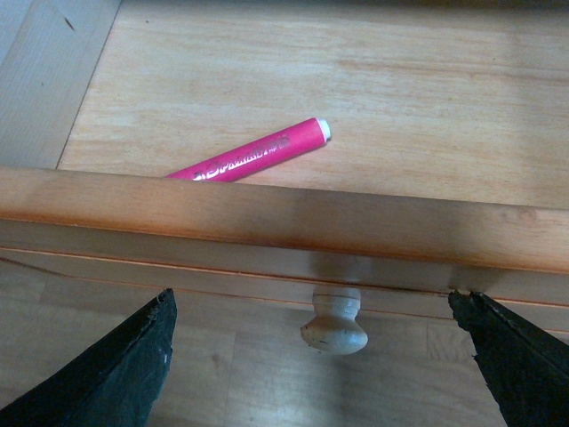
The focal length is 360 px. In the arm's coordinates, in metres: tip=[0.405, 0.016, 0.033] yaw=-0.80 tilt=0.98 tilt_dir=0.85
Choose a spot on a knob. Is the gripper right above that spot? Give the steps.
Knob: at (333, 326)
Spot straight below the gripper: (312, 297)
Gap right in the image ~ 0.006 m
Gap up in the image ~ -0.004 m
Image right, in the arm's axes = (cos(yaw), sin(yaw)) = (cos(-0.80), sin(-0.80)) = (0.697, -0.717)
Image up, in the arm's axes = (-sin(yaw), cos(yaw)) = (0.717, 0.697)
Move = gap right * image right + gap up * image up = 0.006 * (0.697, -0.717) + (-0.004) * (0.717, 0.697) = (0.001, -0.007) m
New position = tip + move = (0.405, 0.016) + (0.001, -0.007) = (0.406, 0.009) m
Length of the move = sqrt(0.001**2 + (-0.007)**2) = 0.007 m
Lined up (within 0.02 m)? 0.007 < 0.02, so yes
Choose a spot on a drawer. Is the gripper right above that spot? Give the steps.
Drawer: at (267, 218)
Spot straight below the gripper: (312, 297)
Gap right in the image ~ -0.009 m
Gap up in the image ~ 0.010 m
Image right, in the arm's axes = (cos(yaw), sin(yaw)) = (cos(-0.80), sin(-0.80)) = (0.697, -0.717)
Image up, in the arm's axes = (-sin(yaw), cos(yaw)) = (0.717, 0.697)
Move = gap right * image right + gap up * image up = -0.009 * (0.697, -0.717) + 0.010 * (0.717, 0.697) = (0.001, 0.013) m
New position = tip + move = (0.405, 0.016) + (0.001, 0.013) = (0.406, 0.029) m
Length of the move = sqrt(0.001**2 + 0.013**2) = 0.013 m
Lined up (within 0.02 m)? 0.013 < 0.02, so yes
